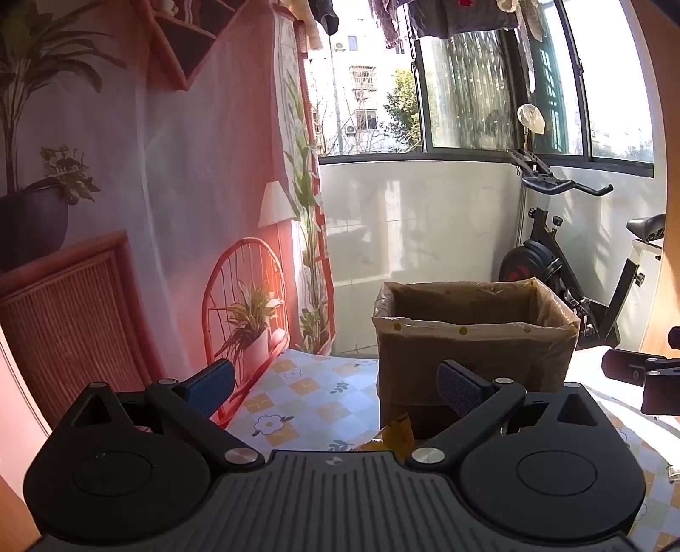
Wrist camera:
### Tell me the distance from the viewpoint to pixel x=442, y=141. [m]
1.589 m

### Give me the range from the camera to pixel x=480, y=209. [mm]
1634 mm

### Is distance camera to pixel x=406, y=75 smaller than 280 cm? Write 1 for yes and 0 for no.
1

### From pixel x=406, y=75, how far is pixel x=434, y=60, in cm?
24.9 cm

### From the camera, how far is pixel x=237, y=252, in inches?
26.7 in

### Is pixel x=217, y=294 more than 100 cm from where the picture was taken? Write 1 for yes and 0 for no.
0

